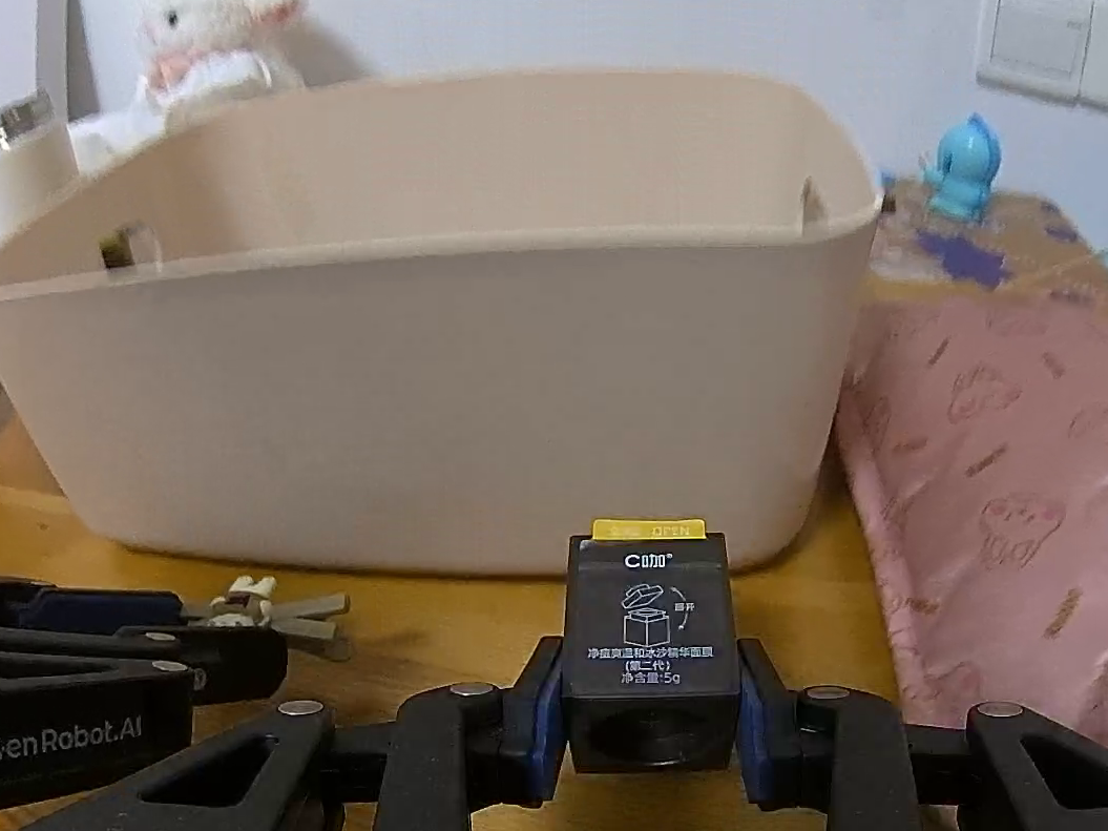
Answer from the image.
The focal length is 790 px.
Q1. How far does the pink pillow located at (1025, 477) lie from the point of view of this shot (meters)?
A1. 0.194 meters

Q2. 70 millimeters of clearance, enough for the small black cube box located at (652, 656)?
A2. yes

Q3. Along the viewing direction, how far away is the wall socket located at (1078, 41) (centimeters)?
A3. 45.9 centimeters

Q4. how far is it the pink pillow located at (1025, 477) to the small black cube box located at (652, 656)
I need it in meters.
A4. 0.126 meters

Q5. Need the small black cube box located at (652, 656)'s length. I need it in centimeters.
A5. 4.1 centimeters

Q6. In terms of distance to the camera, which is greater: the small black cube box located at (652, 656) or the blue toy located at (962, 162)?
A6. the blue toy

